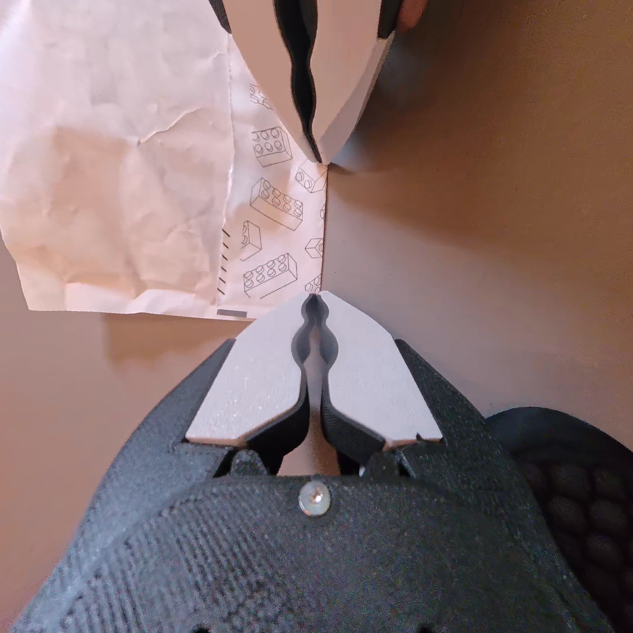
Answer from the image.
Prompt: Please identify which of point (243,45) and the tan table at (479,205) is nearest the camera.
Response: Point (243,45).

Prompt: Please identify which of point (39,469) and point (387,55) is nearest the camera.
Response: Point (387,55).

Prompt: Please identify which of point (438,307) and point (146,349) is nearest the camera.
Response: Point (438,307).

